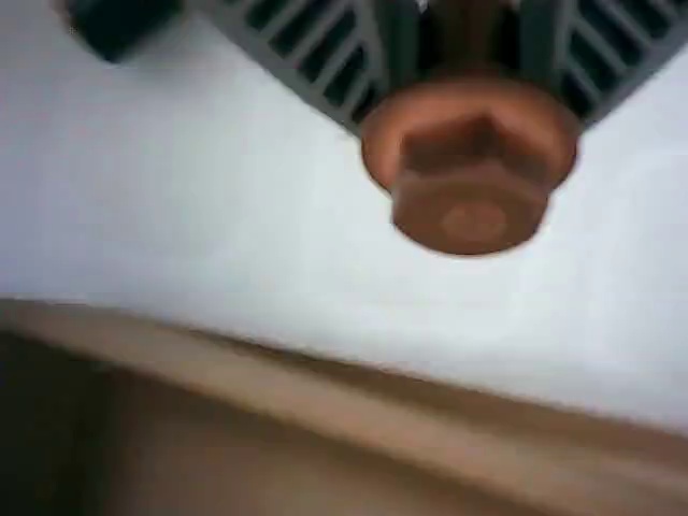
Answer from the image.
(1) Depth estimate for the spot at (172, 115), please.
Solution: About 0.242 metres.
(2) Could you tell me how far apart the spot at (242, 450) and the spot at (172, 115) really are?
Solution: About 0.169 metres.
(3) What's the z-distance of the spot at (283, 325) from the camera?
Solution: About 0.251 metres.
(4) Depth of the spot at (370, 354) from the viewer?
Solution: About 0.261 metres.
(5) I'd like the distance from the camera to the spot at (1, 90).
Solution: About 0.225 metres.
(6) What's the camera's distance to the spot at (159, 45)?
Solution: About 0.241 metres.
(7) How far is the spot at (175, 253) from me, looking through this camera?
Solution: About 0.241 metres.
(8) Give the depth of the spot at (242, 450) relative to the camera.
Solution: About 0.238 metres.
